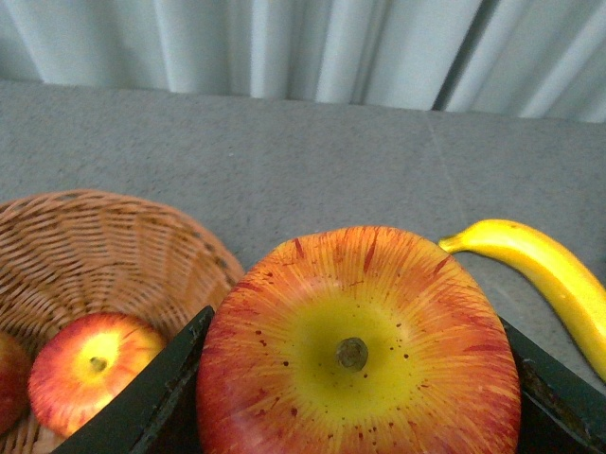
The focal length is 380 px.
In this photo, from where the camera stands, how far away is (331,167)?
16.57 inches

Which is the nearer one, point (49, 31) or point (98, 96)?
point (49, 31)

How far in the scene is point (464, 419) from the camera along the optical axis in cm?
6.3

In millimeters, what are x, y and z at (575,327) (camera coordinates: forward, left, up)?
(322, -234, -82)

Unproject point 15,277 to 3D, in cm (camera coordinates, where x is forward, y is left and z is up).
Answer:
(27.2, 20.9, -3.2)

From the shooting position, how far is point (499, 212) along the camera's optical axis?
41.4 cm

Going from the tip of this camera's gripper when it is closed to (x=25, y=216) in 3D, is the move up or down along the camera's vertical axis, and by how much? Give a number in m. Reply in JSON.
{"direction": "up", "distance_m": 0.033}

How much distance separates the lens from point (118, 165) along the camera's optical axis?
0.38 meters

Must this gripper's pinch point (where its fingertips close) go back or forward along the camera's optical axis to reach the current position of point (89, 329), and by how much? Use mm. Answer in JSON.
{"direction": "forward", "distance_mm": 106}

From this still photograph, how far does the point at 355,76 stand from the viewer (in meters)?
0.48

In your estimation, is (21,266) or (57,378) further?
(21,266)

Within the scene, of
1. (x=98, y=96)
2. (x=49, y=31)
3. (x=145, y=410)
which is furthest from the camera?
(x=98, y=96)

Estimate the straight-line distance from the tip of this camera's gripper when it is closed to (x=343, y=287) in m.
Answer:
0.03

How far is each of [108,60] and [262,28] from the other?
0.19 meters

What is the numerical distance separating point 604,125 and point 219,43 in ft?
1.81

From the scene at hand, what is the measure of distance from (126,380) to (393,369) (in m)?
0.18

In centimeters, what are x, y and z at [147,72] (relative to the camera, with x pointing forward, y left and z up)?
(47.4, 19.7, 20.3)

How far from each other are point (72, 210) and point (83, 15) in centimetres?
25.8

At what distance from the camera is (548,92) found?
20.11 inches

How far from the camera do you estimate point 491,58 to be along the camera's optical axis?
46.2cm

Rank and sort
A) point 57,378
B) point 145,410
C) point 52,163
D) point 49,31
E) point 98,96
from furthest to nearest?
point 98,96 > point 49,31 > point 52,163 > point 57,378 > point 145,410

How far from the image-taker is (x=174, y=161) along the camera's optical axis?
1.280 feet

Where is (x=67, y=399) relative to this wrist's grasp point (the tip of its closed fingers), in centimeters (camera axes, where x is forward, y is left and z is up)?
(9.0, 12.9, -6.4)

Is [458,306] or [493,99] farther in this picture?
[493,99]

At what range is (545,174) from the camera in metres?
0.46

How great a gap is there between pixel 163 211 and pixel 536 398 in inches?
9.92

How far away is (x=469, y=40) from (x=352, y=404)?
19.61 inches
